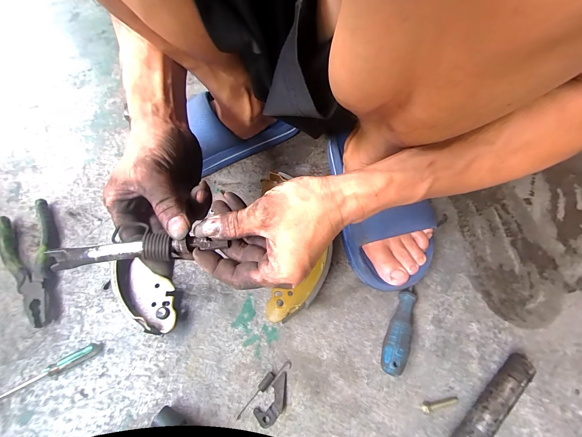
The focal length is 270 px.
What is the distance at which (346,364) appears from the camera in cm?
31.8

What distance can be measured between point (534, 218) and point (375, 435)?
0.385m

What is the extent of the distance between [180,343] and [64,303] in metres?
0.166

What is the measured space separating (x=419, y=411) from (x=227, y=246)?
10.98 inches

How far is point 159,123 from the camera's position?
250 mm

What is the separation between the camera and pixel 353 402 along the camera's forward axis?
0.985ft

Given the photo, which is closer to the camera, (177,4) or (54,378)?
(177,4)

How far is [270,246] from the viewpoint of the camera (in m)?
0.208

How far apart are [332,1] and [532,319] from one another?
1.391 ft

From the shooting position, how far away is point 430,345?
1.086 ft

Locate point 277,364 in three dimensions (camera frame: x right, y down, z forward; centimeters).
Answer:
(-1.7, 17.2, 31.8)

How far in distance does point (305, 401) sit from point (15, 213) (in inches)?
20.08

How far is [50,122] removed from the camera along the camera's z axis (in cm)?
52.3

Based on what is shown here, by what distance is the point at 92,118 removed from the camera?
51.5 centimetres

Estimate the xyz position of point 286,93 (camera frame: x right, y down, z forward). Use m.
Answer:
(-0.004, -0.103, 0.221)

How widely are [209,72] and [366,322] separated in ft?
1.176

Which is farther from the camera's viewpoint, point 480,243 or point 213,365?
point 480,243

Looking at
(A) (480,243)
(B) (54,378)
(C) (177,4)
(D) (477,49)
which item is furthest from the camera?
(A) (480,243)

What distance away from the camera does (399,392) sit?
1.003 feet

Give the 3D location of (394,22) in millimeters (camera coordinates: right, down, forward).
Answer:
(43, -81, 111)

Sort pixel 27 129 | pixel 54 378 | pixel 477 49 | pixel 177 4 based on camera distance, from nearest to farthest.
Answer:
pixel 477 49
pixel 177 4
pixel 54 378
pixel 27 129

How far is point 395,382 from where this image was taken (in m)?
0.310

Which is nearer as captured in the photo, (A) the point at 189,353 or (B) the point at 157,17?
(B) the point at 157,17
